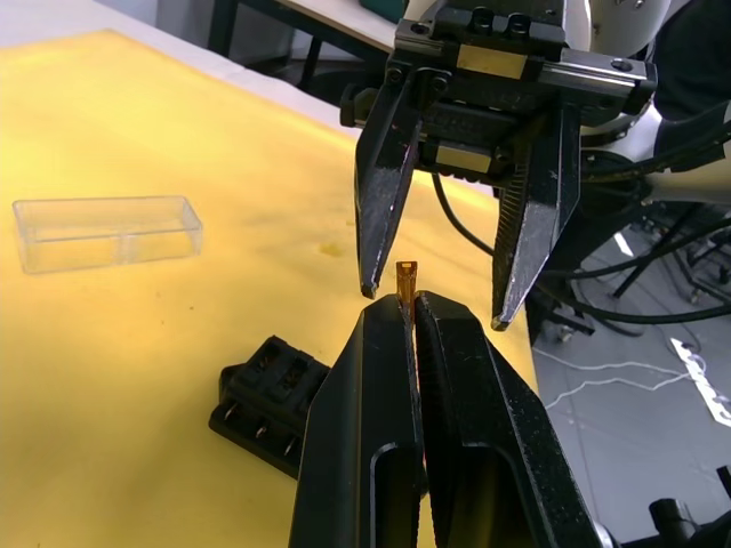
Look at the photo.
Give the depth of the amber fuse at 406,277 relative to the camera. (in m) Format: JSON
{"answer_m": 0.10}

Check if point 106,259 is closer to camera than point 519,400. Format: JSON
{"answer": false}

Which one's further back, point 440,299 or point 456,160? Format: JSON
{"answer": "point 456,160"}

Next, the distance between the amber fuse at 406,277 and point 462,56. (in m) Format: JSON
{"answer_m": 0.08}

